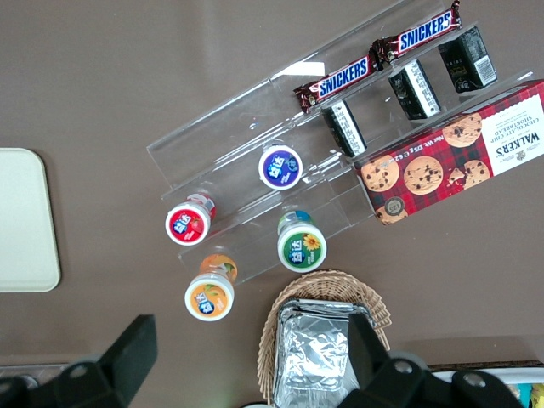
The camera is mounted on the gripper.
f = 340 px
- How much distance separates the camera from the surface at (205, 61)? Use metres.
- 0.537 metres.
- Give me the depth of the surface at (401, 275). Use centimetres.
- 61.8 centimetres.
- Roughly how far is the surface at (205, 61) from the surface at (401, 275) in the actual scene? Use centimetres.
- 50.2 centimetres.
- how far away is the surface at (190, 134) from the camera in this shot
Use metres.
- 0.554 metres.
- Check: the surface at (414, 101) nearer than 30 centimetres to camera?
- Nope.
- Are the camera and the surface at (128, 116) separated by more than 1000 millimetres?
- Nope.
